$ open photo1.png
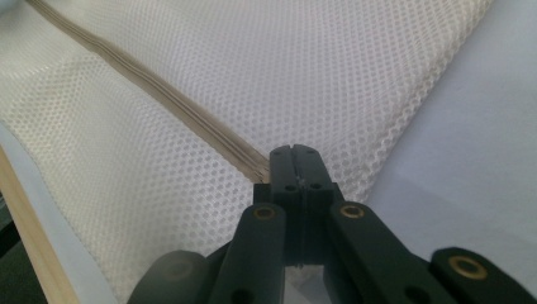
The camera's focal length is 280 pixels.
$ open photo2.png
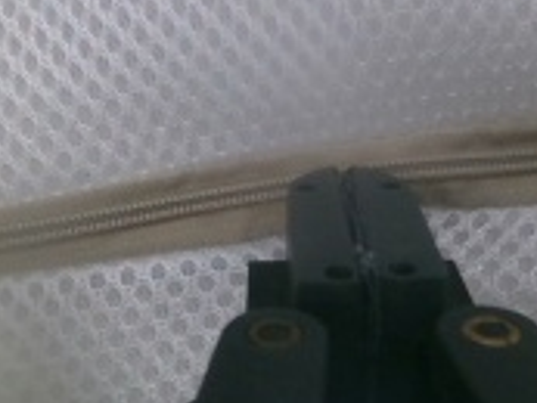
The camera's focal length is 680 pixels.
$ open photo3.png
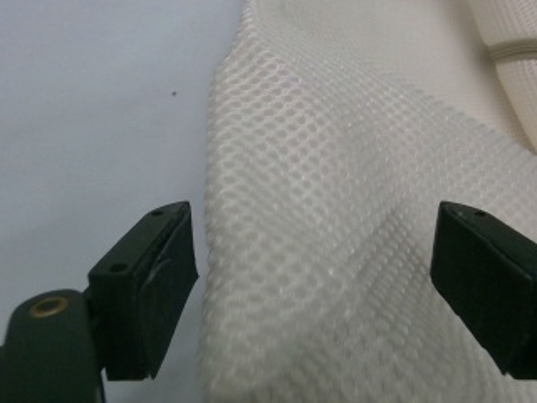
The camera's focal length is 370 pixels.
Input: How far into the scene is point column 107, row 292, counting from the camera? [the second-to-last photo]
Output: approx. 5.1 in
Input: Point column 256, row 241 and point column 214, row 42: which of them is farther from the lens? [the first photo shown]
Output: point column 214, row 42
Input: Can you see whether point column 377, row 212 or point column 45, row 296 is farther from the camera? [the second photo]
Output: point column 45, row 296
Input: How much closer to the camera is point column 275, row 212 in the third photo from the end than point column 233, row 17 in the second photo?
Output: 3.0 in
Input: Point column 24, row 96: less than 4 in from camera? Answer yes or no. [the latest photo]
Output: no
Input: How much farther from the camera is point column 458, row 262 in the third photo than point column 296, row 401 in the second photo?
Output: 1.1 in
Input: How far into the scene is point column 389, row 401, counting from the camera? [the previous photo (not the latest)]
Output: approx. 3.2 in
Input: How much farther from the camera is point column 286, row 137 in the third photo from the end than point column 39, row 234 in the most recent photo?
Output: 1.2 in
